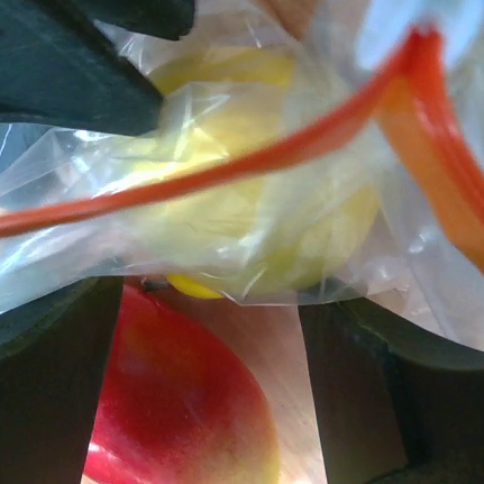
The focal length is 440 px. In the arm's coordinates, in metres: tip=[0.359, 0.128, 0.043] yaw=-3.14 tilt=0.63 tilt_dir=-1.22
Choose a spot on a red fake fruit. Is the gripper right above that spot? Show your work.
Red fake fruit: at (183, 417)
Going straight down, the gripper lands at: (227, 243)
Gap right in the image: about 0.002 m
Gap up in the image: about -0.033 m
Image right, in the arm's axes = (cos(yaw), sin(yaw)) = (cos(-3.14), sin(-3.14)) = (-1.000, -0.002)
Image up, in the arm's axes = (-sin(yaw), cos(yaw)) = (0.002, -1.000)
Move = gap right * image right + gap up * image up = 0.002 * (-1.000, -0.002) + (-0.033) * (0.002, -1.000) = (-0.002, 0.033) m
Target = tip + move = (0.359, 0.128) + (-0.002, 0.033) = (0.357, 0.161) m
Length of the move = sqrt((-0.002)^2 + 0.033^2) = 0.033 m
Lined up (within 0.02 m)? 0.033 >= 0.02, so no
